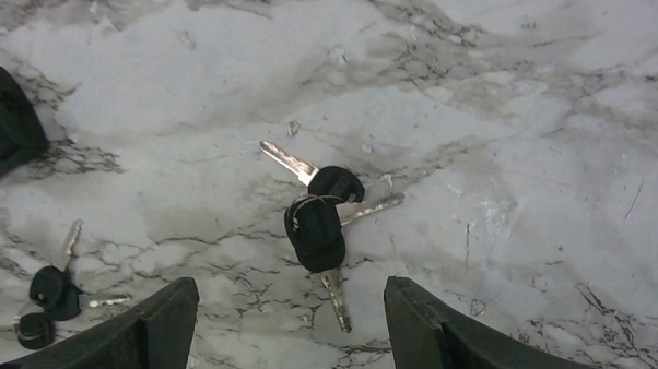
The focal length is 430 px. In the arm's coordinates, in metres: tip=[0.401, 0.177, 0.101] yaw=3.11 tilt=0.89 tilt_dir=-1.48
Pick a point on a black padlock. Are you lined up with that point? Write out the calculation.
Black padlock: at (0, 131)
Where the gripper would land if lowered vertically: (317, 267)
Gap right in the picture: about -0.167 m
Gap up in the picture: about 0.074 m
Picture right, in the arm's axes = (cos(yaw), sin(yaw)) = (cos(3.11), sin(3.11)) = (-1.000, 0.032)
Picture up, in the arm's axes = (-sin(yaw), cos(yaw)) = (-0.032, -1.000)
Move = gap right * picture right + gap up * picture up = -0.167 * (-1.000, 0.032) + 0.074 * (-0.032, -1.000) = (0.165, -0.079) m
Goal = tip + move = (0.401, 0.177) + (0.165, -0.079) = (0.566, 0.098) m
Length of the move = sqrt(0.165^2 + (-0.079)^2) = 0.183 m
Lined up (within 0.02 m)? 0.183 >= 0.02, so no
